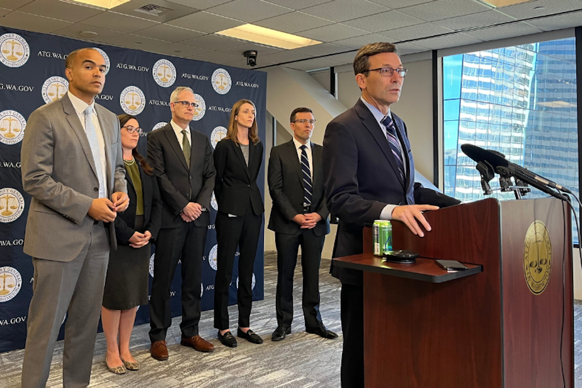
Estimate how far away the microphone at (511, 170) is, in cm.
170.1
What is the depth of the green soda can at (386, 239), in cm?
169.4
